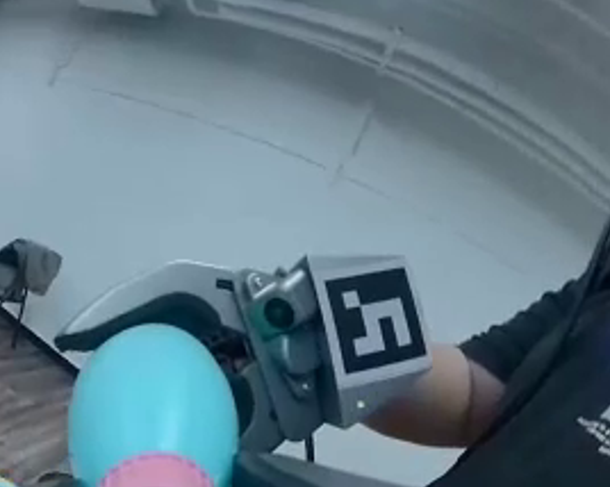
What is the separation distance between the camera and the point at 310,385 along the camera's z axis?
213mm

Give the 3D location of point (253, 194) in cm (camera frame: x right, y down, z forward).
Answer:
(-39.8, -40.1, 282.4)

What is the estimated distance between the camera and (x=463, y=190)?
2.954 metres

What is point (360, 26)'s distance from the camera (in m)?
2.450

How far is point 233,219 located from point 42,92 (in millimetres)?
2711

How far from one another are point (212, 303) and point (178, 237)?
8.764 ft

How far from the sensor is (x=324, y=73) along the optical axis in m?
3.088

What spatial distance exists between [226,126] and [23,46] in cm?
303.7

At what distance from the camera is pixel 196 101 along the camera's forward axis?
2.977 metres

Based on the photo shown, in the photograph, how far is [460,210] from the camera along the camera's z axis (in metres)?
2.920

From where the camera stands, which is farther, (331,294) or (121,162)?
(121,162)

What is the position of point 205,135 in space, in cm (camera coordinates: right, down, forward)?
(-80.7, -96.4, 290.9)

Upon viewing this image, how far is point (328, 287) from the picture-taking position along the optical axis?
0.707 ft

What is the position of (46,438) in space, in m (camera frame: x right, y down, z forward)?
(-1.471, 1.195, 1.452)

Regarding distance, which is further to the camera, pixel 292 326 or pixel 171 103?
pixel 171 103

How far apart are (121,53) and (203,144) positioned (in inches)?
59.50

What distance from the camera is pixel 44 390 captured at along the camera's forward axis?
6.186 feet

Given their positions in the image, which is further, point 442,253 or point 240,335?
point 442,253

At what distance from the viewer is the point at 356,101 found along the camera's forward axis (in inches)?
120.01

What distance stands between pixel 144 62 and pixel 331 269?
12.177 ft

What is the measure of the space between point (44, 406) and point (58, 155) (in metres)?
2.448
